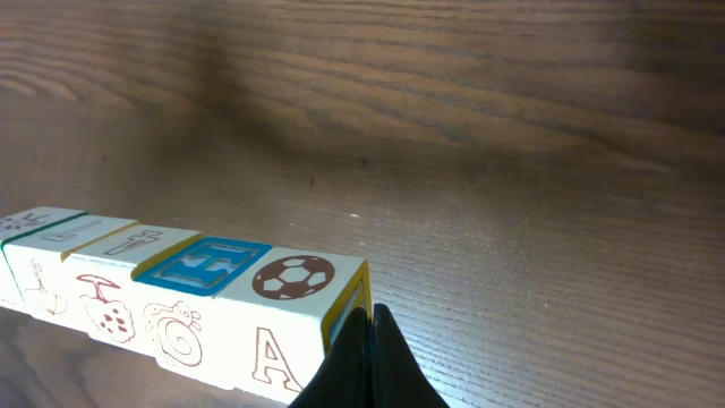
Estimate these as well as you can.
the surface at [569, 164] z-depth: 0.195 metres
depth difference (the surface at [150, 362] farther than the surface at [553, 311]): 0.082 metres
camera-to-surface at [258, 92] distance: 0.267 metres
